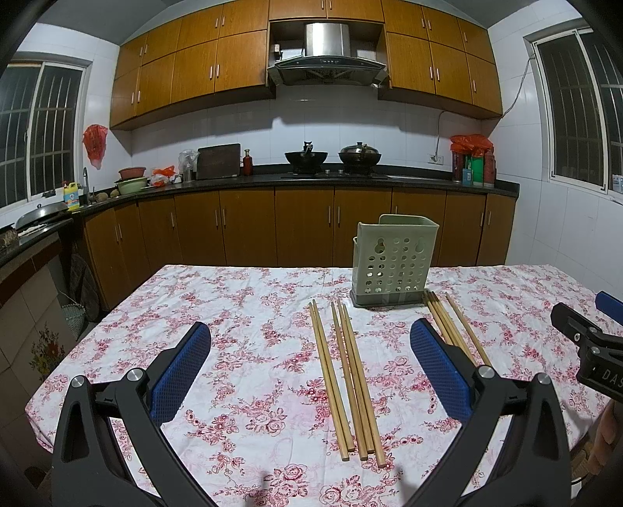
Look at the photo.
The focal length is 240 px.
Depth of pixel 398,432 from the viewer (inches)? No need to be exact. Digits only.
7
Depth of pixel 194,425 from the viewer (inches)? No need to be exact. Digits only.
7
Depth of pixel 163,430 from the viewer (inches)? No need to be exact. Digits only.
6
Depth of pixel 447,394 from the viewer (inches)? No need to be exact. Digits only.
3
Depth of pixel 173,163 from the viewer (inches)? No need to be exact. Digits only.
78
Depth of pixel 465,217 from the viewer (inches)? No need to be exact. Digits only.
60
